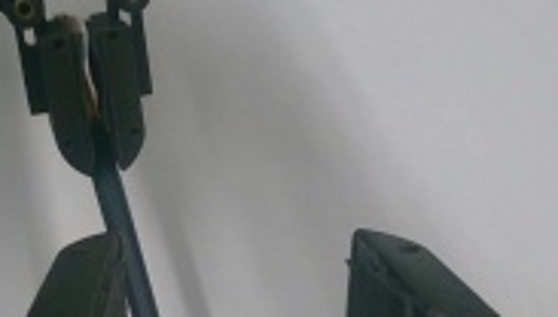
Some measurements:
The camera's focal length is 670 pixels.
From the surface at (208, 272), how far is the surface at (535, 254)?
[A] 1 inch [B] 5 inches [C] 10 inches [D] 2 inches
B

does the surface at (254, 126) sit further than 30 inches away from the lens
[A] No [B] Yes
A

At what distance from the camera does the surface at (541, 208) appear?
[A] 11 inches [B] 20 inches
A

What's the range from the camera to the surface at (291, 114)?
[A] 19 inches [B] 12 inches
B

